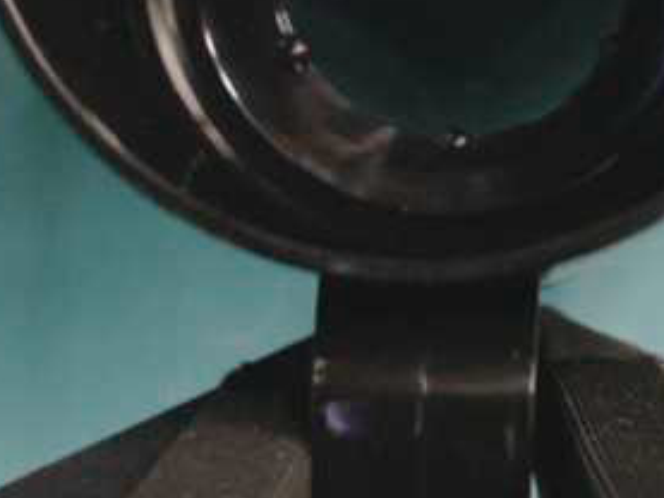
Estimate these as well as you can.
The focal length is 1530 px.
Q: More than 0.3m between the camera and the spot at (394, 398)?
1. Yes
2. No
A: 2
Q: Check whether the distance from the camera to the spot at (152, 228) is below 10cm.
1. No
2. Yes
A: 1
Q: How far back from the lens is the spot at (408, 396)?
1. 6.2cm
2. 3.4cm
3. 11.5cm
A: 3
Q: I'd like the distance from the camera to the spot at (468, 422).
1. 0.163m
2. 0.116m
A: 2
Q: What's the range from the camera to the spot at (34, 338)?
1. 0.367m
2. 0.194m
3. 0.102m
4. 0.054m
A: 2
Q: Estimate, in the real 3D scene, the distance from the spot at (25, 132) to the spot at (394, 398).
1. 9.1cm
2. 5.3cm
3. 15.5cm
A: 1
